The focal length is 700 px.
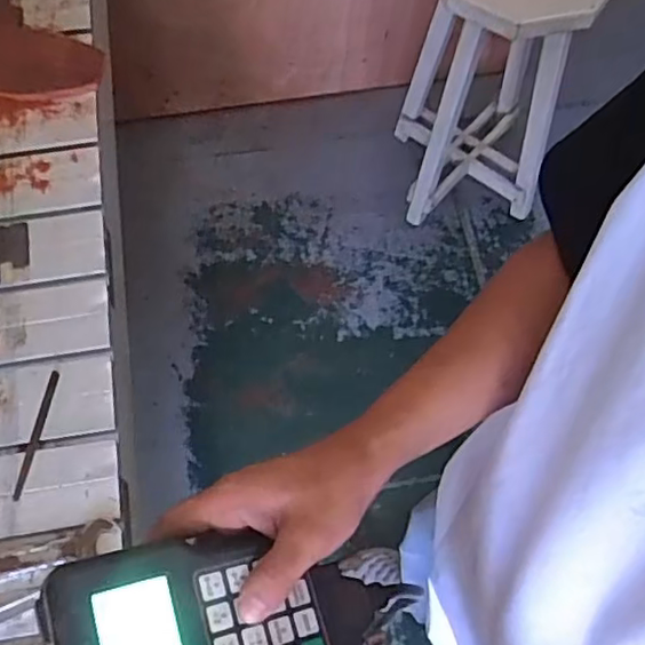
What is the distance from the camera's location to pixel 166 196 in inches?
68.73

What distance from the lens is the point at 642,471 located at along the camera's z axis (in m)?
0.303

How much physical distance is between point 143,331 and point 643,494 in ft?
4.527

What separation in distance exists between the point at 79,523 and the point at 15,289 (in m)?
0.300

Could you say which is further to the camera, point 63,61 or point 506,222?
point 506,222

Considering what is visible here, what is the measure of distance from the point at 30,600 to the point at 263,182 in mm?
1289

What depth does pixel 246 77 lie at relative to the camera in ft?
5.929

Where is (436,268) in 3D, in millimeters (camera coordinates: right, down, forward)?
(272, -129, 1707)

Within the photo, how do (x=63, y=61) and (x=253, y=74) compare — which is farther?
(x=253, y=74)

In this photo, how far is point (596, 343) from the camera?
34.2 centimetres

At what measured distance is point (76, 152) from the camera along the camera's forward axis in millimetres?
923

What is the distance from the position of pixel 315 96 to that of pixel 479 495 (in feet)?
5.359

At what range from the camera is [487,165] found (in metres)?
1.748

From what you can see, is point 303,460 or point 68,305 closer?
point 303,460

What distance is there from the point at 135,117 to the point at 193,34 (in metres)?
0.263

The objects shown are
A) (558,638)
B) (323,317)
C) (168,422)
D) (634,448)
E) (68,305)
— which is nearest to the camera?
(634,448)

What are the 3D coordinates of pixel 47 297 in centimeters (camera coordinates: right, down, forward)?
(-33.0, -2.9, 83.4)

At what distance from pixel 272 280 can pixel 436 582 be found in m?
1.226

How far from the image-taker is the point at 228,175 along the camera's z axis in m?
1.804

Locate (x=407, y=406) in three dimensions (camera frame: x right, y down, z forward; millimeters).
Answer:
(51, 51, 426)

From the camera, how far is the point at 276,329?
5.391 feet

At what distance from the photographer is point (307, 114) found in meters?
1.914

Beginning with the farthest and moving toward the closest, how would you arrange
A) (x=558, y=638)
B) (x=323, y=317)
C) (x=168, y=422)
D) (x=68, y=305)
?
(x=323, y=317) > (x=168, y=422) > (x=68, y=305) > (x=558, y=638)
